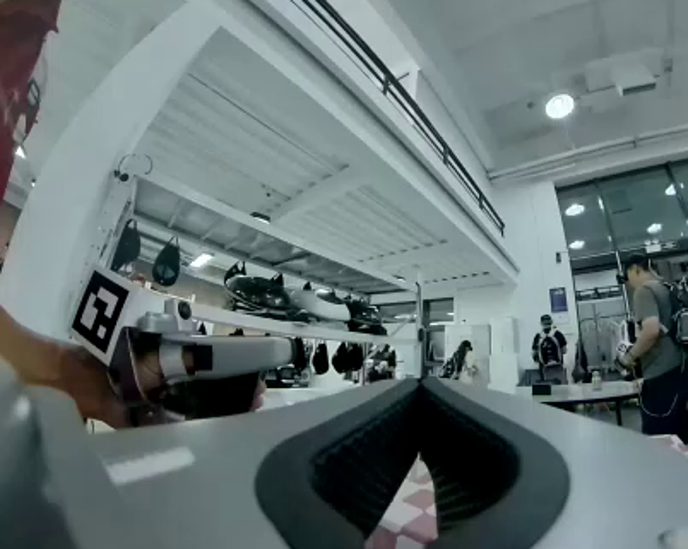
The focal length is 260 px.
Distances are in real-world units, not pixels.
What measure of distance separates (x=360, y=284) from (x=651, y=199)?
5.665m

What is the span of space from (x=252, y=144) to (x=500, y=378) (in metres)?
4.682

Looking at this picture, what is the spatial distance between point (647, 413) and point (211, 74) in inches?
150.49

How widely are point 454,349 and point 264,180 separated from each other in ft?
13.441

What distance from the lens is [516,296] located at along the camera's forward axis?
13.444ft

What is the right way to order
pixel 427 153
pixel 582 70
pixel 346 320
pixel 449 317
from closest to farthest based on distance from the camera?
pixel 346 320 < pixel 427 153 < pixel 582 70 < pixel 449 317

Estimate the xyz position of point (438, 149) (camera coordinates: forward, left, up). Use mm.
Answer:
(2962, -1159, 1634)

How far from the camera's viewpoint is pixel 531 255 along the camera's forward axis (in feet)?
13.243

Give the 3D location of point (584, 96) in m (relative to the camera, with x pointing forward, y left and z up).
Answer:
(2.514, -3.832, 3.078)

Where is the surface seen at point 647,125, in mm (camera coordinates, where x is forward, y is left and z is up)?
(2224, -5546, 2899)

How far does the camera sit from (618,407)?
50.09 inches

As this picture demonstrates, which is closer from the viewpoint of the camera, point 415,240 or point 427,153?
point 427,153

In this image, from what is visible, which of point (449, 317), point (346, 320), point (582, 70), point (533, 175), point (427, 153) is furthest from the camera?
point (449, 317)

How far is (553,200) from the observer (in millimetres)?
3874

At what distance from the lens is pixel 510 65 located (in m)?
2.977

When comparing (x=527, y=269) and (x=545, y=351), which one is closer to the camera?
(x=545, y=351)

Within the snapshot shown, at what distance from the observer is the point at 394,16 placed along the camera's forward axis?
2436 mm

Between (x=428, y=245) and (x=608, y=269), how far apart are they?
341.8cm

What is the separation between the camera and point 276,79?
136.4cm

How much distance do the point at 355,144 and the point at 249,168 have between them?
4.351 ft

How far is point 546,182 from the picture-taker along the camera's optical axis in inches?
159.14

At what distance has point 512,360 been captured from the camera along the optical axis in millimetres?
3554

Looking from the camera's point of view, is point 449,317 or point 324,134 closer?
point 324,134
